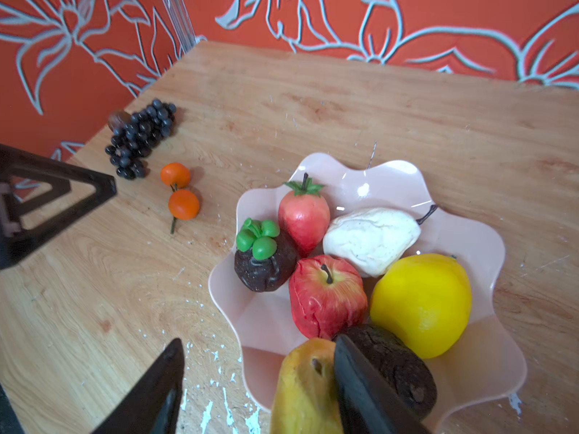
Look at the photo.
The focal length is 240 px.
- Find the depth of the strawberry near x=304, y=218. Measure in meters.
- 0.244 m.
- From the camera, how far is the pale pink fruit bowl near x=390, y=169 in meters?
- 0.279 m.
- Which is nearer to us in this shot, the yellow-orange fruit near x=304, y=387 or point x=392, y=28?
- The yellow-orange fruit near x=304, y=387.
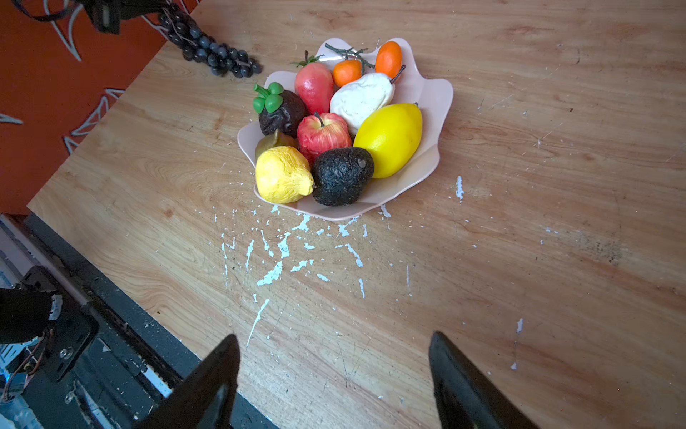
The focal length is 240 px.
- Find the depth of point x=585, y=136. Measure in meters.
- 0.272 m.
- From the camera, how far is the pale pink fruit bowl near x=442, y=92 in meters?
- 0.265 m.
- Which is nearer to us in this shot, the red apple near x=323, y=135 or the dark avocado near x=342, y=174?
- The dark avocado.
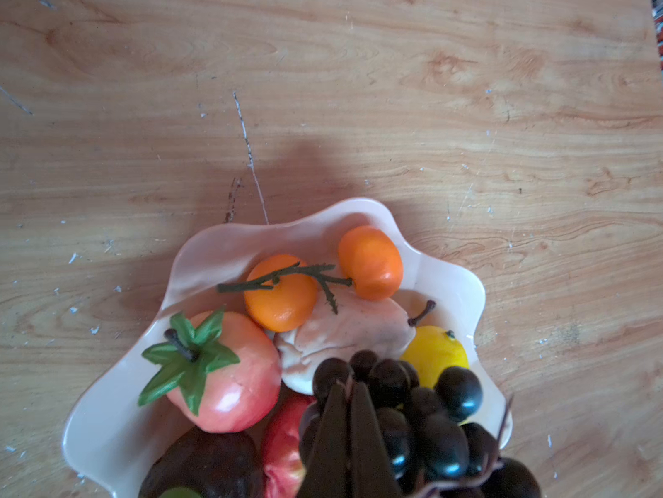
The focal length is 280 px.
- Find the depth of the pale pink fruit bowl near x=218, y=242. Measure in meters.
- 0.157 m.
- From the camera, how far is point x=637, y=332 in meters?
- 0.326 m.
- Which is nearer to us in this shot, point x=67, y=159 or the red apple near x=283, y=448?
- The red apple near x=283, y=448.
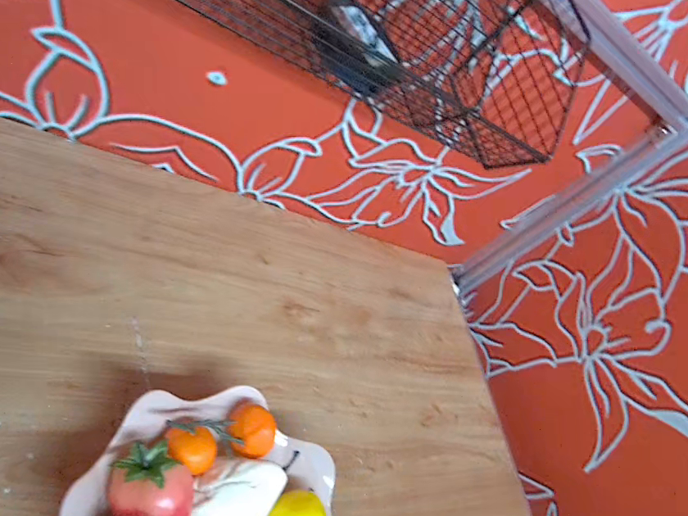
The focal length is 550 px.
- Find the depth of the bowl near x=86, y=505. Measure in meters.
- 0.359 m.
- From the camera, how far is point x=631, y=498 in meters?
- 0.753 m.
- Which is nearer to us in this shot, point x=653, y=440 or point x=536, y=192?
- Point x=653, y=440.
